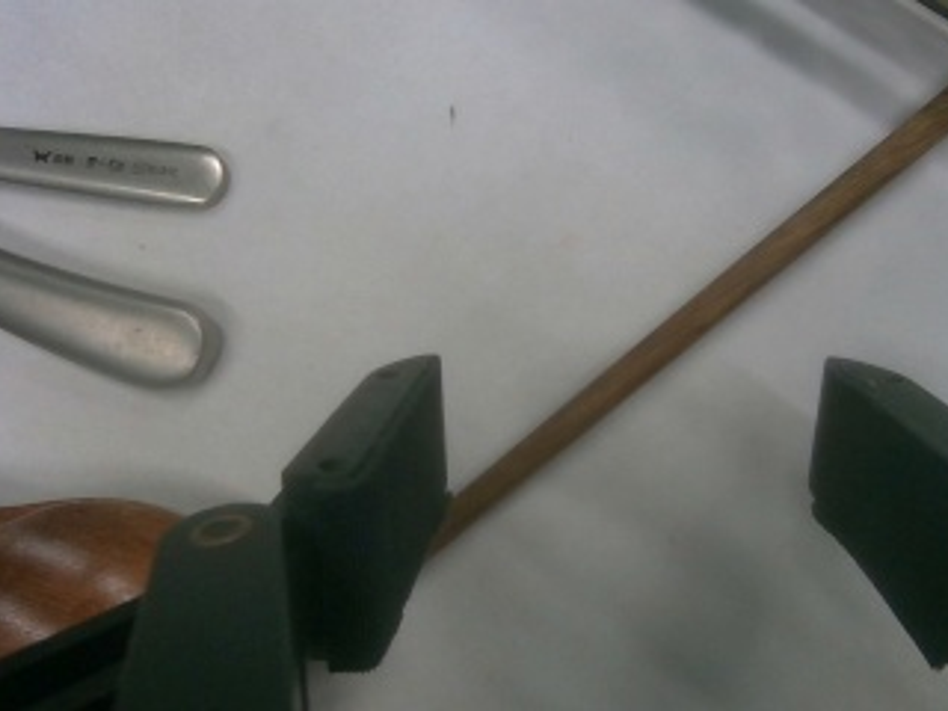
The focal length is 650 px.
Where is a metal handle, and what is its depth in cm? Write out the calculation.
Pixel: (134, 333)
Edges: (60, 355), (85, 279)
Size in pixels = sqrt((85 - 60)^2 + (355 - 279)^2) = 80 px
Real size ≈ 1.6 cm
Distance = focal length * real size / size in pixels = 650 * 1.6 / 80 = 13.0 cm
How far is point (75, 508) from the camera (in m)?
0.115
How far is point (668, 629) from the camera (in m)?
0.117
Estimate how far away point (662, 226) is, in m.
0.124
